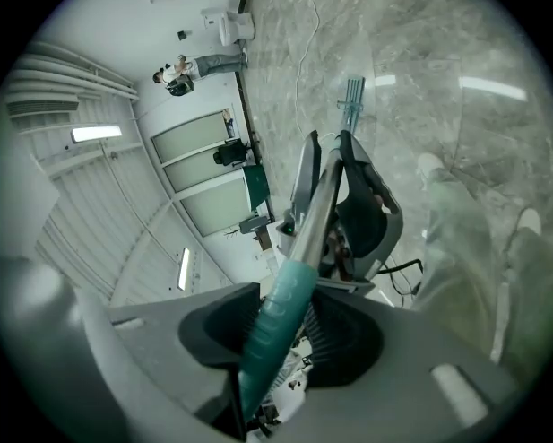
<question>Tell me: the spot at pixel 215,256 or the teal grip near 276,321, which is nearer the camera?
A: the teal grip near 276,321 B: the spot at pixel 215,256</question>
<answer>A</answer>
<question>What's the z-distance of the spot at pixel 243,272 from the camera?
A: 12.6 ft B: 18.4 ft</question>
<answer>B</answer>
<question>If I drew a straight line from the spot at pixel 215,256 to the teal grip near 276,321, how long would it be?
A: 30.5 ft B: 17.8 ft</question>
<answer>B</answer>
